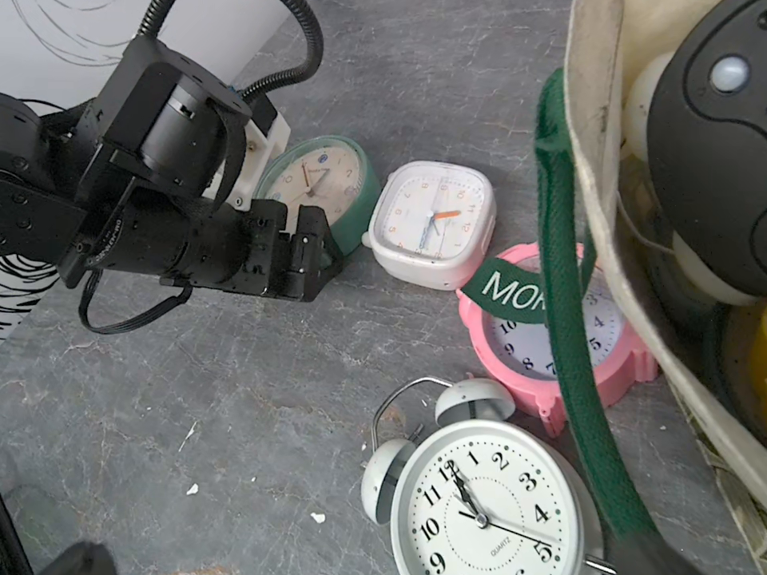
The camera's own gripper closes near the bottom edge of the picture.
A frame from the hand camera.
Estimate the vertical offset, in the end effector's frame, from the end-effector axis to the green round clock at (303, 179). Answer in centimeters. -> Down by 7 cm.
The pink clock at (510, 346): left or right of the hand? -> Right.
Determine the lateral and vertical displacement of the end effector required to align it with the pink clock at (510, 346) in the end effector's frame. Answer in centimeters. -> Right by 9 cm / down by 12 cm.
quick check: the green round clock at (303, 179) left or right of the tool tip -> Left.
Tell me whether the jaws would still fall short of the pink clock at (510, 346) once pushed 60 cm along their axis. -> Nope.
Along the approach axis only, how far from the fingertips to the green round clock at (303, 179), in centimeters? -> 41 cm.
